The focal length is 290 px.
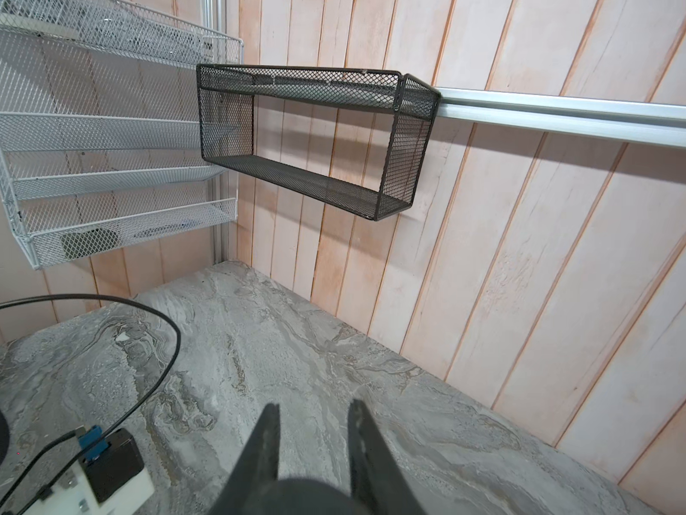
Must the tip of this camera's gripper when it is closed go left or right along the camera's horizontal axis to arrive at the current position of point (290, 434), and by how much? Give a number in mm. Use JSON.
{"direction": "left", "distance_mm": 59}

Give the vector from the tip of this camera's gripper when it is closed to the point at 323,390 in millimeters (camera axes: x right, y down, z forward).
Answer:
(-23, 135, 332)

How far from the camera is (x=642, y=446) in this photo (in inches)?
14.94

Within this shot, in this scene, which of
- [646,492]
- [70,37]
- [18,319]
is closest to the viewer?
[70,37]

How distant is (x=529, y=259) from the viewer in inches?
15.46

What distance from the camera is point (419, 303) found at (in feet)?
1.60

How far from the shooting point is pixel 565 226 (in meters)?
0.36

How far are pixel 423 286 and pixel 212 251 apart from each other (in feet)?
1.69

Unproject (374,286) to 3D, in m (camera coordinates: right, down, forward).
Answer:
(0.053, 0.049, 0.526)

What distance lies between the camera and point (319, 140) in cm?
50.5

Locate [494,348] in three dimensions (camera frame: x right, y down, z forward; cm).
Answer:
(21.8, 12.3, 44.3)

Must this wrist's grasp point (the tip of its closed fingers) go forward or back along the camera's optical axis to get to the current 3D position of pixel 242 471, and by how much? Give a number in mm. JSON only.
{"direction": "back", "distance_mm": 31}

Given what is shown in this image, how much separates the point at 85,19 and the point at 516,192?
1.861 ft

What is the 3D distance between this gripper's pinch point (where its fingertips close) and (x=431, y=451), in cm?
36.0

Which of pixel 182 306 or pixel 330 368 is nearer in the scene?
pixel 330 368

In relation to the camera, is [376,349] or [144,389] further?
[376,349]

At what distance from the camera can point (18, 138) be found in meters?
0.33

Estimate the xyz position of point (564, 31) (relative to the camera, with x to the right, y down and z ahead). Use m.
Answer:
(0.229, -0.220, 0.321)

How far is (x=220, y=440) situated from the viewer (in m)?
0.34

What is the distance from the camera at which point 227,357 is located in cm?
44.8

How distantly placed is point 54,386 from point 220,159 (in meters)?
0.39

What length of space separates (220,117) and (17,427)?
0.47 meters

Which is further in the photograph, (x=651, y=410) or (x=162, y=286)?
(x=162, y=286)

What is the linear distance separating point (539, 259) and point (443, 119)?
8.18 inches

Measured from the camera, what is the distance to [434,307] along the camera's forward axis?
47.6 centimetres

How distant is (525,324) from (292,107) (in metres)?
0.49

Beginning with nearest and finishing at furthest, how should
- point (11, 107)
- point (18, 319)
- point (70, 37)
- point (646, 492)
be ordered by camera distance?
point (70, 37) → point (11, 107) → point (646, 492) → point (18, 319)
